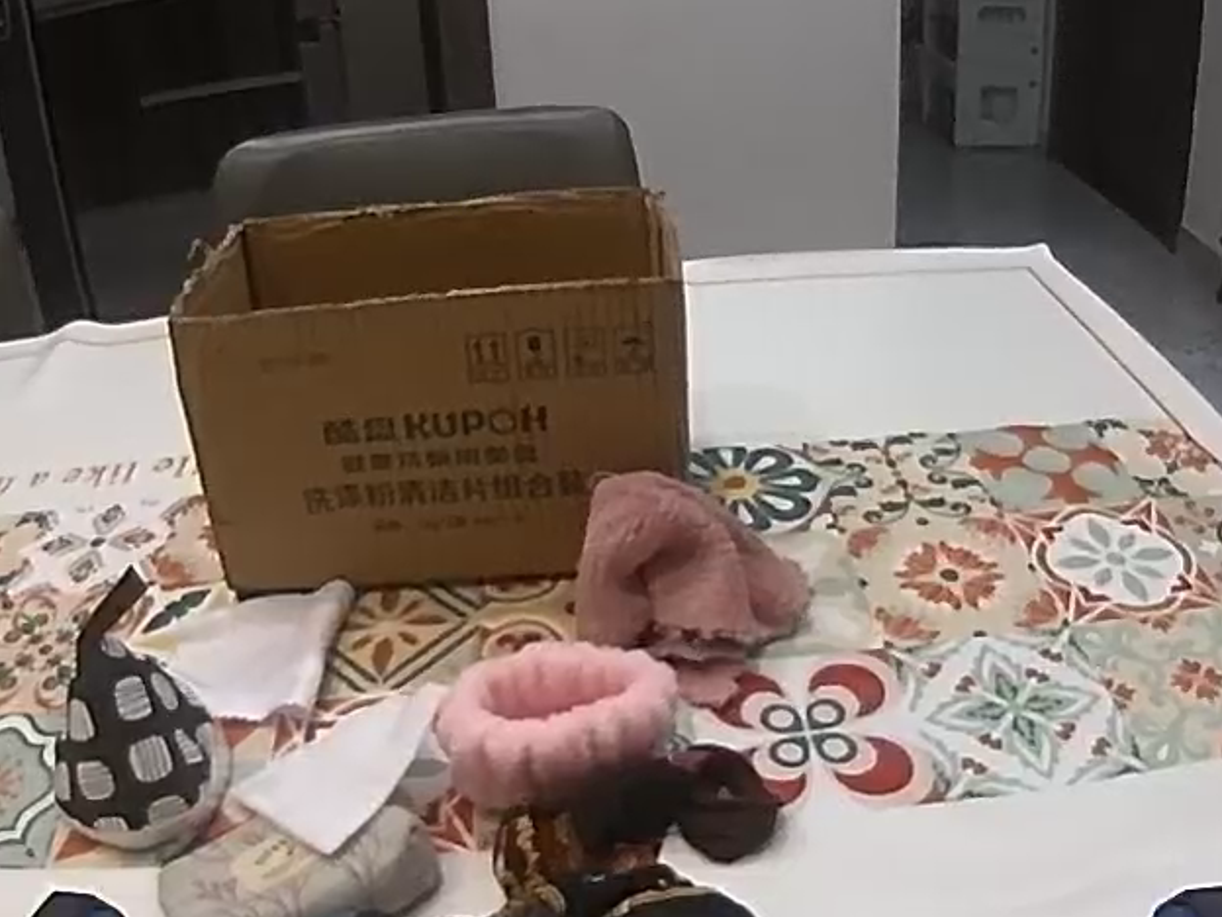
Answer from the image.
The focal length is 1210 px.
If the image were rotated 180 degrees in its own plane, which side of the pink fuzzy headband would the black-and-white patterned pouch at (136, 743) be on, right or left?
=> right
Placing cropped thumbnails of the black-and-white patterned pouch at (136, 743) and the pink fuzzy headband side by side in their original left-to-right order, which would be at the left end, the pink fuzzy headband or the black-and-white patterned pouch at (136, 743)?
=> the black-and-white patterned pouch
